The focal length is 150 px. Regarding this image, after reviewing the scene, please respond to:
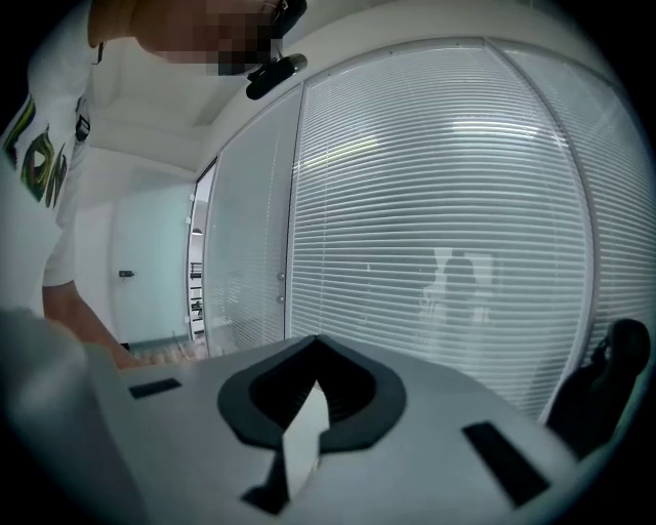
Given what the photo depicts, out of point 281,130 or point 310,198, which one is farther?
point 281,130

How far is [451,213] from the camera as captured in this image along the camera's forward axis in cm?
34.5

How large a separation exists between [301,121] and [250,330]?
1.18 metres

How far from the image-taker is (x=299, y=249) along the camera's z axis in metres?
0.61

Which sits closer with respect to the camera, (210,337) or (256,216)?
(256,216)

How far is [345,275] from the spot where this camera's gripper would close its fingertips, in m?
0.41

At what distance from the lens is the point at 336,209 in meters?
0.53

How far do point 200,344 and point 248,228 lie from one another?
197.9 cm

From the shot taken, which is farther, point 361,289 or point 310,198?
point 310,198

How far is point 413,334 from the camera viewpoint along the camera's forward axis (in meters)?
0.39

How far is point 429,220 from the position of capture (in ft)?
1.24

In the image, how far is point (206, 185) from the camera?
164.7 cm

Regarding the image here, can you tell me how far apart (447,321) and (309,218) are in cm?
57.5

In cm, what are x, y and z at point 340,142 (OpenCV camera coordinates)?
(6.1, -47.2, 53.1)

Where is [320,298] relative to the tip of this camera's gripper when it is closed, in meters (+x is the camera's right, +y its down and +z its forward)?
(-0.012, 0.090, 0.449)

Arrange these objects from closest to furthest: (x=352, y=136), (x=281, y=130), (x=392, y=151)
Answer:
(x=392, y=151)
(x=352, y=136)
(x=281, y=130)

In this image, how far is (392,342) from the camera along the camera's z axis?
1.363ft

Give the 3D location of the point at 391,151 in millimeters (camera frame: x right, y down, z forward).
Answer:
(219, -363, 432)

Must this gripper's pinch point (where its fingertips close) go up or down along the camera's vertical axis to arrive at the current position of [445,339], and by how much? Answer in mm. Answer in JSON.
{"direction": "down", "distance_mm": 170}

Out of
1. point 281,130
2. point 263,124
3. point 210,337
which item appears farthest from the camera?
point 210,337

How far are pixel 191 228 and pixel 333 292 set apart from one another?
2.29 meters

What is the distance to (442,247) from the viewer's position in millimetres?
360

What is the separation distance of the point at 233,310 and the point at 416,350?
1.01 metres

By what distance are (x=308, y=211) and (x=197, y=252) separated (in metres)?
2.17

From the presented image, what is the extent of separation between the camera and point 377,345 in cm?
43.7

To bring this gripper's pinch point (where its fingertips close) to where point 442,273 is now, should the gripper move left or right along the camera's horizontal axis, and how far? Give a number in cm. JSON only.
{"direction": "right", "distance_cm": 32.0}

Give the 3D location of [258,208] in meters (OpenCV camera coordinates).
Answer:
(-0.360, -0.276, 0.777)
